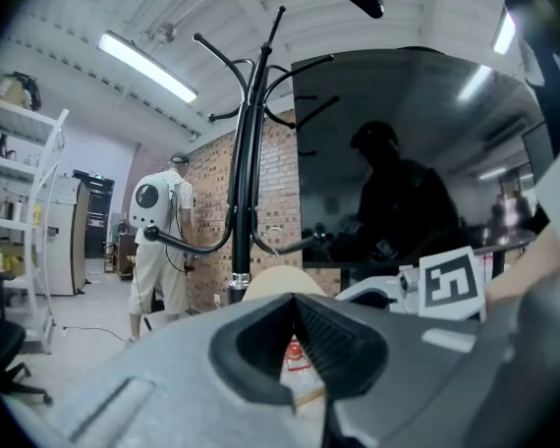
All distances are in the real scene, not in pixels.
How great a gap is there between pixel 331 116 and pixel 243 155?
254 mm

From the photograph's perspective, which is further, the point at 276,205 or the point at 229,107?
the point at 229,107

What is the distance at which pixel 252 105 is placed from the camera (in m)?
0.252

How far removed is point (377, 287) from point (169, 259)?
1.353 metres

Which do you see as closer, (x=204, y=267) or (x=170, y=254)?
(x=170, y=254)

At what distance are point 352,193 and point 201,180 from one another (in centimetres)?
182.4

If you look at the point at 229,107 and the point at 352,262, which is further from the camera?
the point at 229,107

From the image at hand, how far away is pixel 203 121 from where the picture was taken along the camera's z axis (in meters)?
1.725

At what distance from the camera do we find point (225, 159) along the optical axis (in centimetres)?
152.5

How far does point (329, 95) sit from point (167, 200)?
1220 mm

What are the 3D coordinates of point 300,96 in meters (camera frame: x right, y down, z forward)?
(0.057, -0.375, 0.352)

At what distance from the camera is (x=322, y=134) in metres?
0.319

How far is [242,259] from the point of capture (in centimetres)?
23.4

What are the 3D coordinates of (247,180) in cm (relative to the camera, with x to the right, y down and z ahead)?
(-5.7, -7.6, 24.7)

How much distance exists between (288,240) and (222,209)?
2.507 ft

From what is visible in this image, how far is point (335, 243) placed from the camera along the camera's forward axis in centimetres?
29.5

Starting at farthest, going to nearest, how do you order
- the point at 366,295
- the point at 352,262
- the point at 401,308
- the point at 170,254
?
1. the point at 170,254
2. the point at 352,262
3. the point at 366,295
4. the point at 401,308

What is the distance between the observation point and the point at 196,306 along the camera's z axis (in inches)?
58.06

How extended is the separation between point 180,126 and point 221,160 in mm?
1106

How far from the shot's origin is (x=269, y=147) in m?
1.294

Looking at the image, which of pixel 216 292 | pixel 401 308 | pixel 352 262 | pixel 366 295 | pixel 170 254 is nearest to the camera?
pixel 401 308

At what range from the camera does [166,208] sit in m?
0.985

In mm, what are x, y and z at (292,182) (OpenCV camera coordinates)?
(100, -342, 1178)
